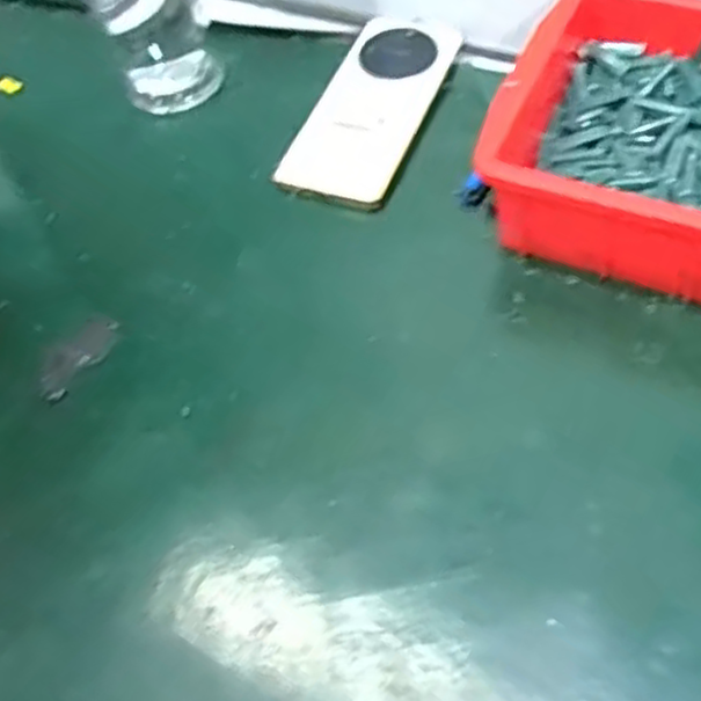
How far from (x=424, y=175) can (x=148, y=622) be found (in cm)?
29.3

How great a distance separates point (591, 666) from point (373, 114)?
35.7cm

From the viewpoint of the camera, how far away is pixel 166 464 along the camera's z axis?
44.4cm

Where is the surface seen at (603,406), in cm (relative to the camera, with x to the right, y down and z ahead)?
(12.6, 2.8, 42.0)

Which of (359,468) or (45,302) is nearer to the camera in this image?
(359,468)

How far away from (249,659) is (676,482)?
203 mm

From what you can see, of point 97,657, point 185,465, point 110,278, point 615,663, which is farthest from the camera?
point 110,278

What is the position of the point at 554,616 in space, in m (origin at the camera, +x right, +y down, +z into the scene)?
(0.088, 0.113, 0.373)

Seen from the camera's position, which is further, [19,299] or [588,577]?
[19,299]

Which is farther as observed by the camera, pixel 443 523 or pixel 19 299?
pixel 19 299

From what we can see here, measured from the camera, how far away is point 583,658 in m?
0.363

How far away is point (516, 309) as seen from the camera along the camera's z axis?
0.463m

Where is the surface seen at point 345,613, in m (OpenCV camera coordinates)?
(0.000, 0.113, 0.391)

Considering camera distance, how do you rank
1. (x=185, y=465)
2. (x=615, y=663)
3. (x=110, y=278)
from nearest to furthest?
(x=615, y=663), (x=185, y=465), (x=110, y=278)

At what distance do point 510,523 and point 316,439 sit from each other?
10.7 cm

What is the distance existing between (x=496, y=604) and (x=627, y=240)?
187mm

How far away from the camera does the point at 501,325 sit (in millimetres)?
461

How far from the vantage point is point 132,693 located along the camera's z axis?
1.277ft

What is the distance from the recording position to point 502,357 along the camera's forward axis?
450 millimetres

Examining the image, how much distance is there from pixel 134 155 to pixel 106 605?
0.306 meters

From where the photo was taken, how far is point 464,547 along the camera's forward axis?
0.401m

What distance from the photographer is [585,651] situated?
364 mm

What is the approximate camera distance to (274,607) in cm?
39.6
